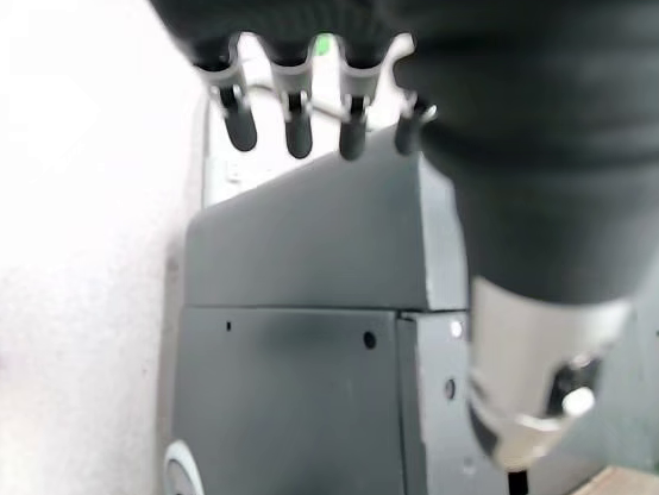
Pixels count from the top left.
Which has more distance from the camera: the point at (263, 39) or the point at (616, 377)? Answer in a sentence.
As for the point at (616, 377) and the point at (263, 39), the farther away is the point at (616, 377).
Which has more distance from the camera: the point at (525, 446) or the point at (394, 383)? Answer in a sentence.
As for the point at (394, 383) and the point at (525, 446), the farther away is the point at (394, 383).
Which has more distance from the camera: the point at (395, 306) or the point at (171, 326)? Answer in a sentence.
As for the point at (171, 326) and the point at (395, 306), the farther away is the point at (171, 326).
